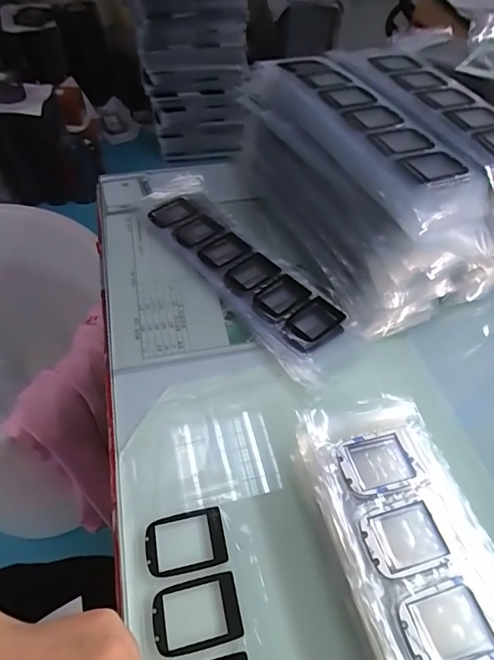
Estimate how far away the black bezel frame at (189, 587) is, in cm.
25.8
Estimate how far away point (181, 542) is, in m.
0.280
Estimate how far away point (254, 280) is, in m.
0.427
